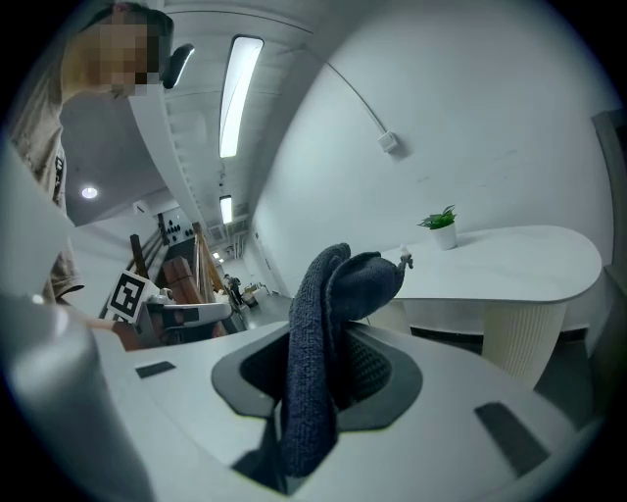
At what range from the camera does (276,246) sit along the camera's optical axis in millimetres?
2652

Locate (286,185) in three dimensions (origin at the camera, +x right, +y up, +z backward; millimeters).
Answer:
(-355, 749, -1662)

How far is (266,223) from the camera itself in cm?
261.8

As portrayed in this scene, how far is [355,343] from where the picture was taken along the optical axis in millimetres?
77

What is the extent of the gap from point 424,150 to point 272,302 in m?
3.921

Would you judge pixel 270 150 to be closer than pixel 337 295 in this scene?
No

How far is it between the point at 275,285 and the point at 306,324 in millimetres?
4069

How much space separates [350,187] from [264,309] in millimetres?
3344

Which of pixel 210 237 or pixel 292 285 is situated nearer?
pixel 292 285

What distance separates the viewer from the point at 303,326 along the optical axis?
0.078m

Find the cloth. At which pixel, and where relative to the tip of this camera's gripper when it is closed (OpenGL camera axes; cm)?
(316, 373), offset (0.7, -1.0, 4.3)

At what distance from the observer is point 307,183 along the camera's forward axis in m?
1.360

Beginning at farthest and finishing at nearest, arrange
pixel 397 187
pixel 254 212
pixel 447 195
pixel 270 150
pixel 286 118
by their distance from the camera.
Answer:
pixel 254 212 → pixel 270 150 → pixel 286 118 → pixel 397 187 → pixel 447 195

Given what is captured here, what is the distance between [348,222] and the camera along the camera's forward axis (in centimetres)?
114.0

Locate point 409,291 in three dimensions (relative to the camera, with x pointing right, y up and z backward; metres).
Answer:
(0.265, -0.121, -0.375)

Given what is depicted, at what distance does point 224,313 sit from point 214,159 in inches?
90.90

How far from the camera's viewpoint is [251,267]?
14.382 ft

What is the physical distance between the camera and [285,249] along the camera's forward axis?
236.4 centimetres
